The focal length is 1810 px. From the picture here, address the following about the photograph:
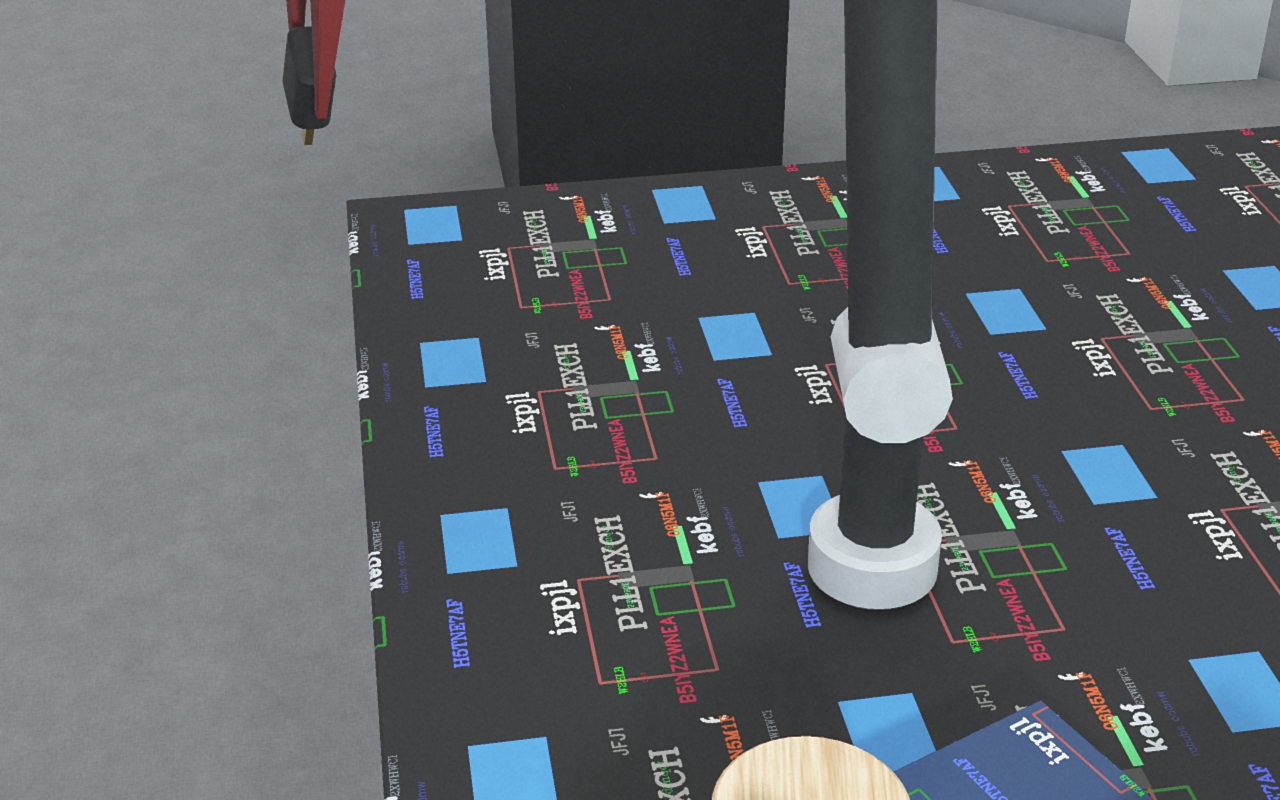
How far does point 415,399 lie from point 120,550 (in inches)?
57.55

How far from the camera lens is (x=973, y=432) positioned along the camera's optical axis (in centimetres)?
117.4

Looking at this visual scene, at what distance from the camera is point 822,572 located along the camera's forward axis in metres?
1.032

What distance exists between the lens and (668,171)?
3.094 meters

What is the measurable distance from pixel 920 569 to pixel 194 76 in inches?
123.88

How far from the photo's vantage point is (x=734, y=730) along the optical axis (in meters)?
0.951

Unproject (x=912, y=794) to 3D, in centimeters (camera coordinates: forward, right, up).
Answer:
(82.6, 12.4, -18.0)

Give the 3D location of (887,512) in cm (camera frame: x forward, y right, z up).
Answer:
(100.6, 13.8, -6.3)

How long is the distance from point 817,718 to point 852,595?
91 mm

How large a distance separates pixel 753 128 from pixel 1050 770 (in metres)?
2.325

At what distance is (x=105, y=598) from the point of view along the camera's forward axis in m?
2.449

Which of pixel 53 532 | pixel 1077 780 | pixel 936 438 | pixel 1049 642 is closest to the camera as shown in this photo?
pixel 1077 780

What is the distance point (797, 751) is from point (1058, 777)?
0.169 m

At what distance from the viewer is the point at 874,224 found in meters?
0.906

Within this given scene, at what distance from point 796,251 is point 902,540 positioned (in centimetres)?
39.9

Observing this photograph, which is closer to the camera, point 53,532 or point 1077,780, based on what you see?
point 1077,780

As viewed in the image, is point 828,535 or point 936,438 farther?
point 936,438

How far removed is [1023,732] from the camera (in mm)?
858

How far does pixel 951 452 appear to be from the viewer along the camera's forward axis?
1156 millimetres

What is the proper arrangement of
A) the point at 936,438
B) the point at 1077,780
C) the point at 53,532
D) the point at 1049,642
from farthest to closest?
the point at 53,532 → the point at 936,438 → the point at 1049,642 → the point at 1077,780

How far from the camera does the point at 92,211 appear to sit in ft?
11.019

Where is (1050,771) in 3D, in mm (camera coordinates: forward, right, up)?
(837, 190, -172)

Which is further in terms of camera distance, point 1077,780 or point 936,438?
point 936,438
